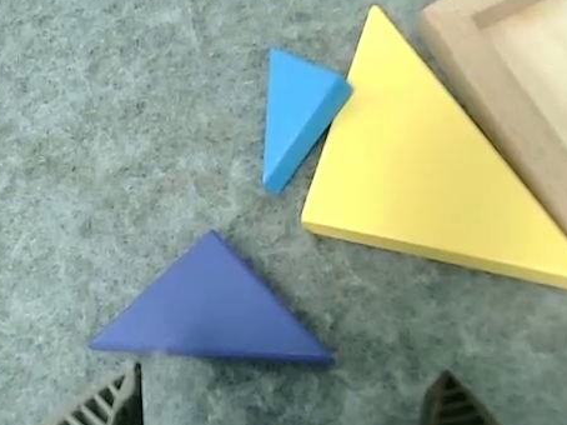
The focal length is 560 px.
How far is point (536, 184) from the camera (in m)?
0.14
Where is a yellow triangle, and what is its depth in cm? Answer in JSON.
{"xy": [410, 180], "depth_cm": 14.6}
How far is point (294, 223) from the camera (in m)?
0.16
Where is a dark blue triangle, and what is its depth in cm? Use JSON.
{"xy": [207, 308], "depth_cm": 14.8}
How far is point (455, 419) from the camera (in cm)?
10.5
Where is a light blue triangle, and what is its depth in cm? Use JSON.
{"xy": [307, 95], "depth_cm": 15.7}
